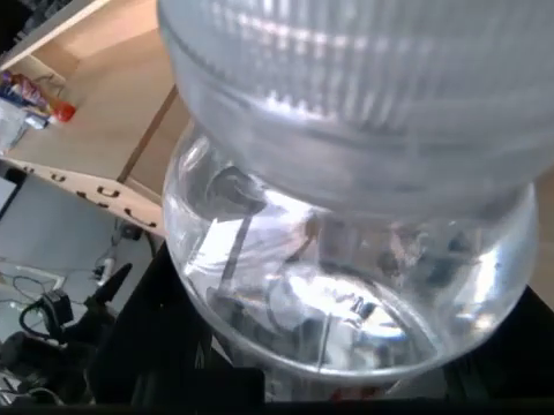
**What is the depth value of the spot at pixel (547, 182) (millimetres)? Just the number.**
540

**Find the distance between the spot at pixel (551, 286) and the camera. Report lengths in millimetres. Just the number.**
480

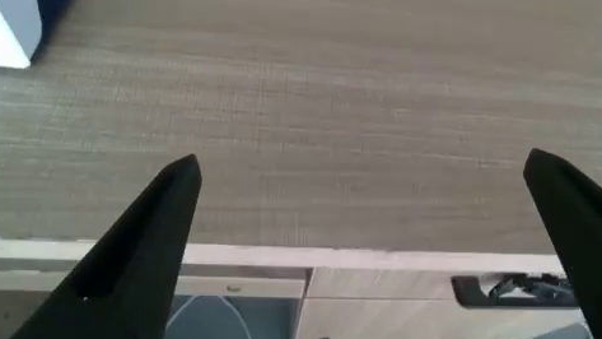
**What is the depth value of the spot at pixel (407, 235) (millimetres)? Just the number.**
234

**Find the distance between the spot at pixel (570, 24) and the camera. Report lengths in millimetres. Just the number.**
366

